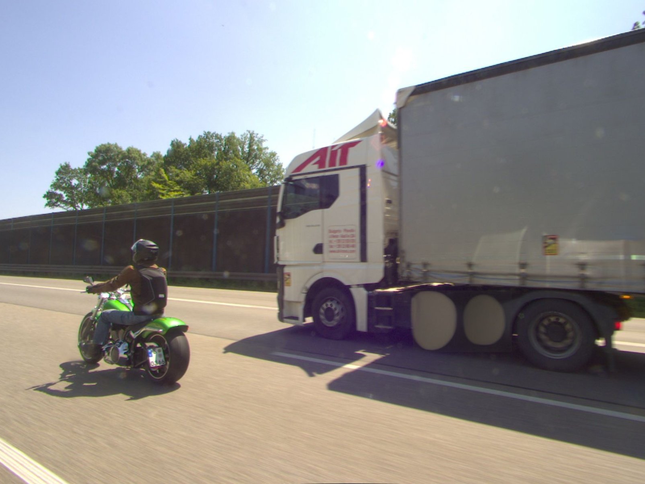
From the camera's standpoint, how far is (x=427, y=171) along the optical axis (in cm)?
599

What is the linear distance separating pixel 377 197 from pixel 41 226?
38.0 m

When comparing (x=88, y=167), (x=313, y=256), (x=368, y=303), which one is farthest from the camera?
(x=88, y=167)

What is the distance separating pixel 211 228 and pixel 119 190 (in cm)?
4706

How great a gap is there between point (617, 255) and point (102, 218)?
1260 inches

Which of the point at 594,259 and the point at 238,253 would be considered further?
the point at 238,253

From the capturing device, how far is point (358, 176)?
6.83m

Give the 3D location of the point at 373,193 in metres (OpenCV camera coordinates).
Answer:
(0.86, -0.79, 6.64)

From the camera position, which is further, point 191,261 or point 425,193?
point 191,261

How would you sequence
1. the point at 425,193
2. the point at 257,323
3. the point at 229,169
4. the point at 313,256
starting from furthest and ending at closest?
the point at 229,169 > the point at 257,323 > the point at 313,256 > the point at 425,193

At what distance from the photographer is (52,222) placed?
34462 mm

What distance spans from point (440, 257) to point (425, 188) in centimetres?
104

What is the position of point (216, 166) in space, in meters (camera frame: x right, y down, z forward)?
(-14.93, -10.29, 57.28)

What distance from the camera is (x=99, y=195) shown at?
246 ft

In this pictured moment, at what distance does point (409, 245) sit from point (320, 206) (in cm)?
180

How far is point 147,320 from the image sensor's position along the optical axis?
15.0ft

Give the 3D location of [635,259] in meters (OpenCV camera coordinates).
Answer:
(3.64, 0.19, 4.37)

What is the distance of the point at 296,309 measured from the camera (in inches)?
297

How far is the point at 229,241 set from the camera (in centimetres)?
2178

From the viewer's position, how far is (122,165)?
73.5 meters

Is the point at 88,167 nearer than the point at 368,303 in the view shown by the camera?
No

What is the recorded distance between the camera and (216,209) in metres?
22.6

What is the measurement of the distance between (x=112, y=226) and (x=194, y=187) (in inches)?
1274
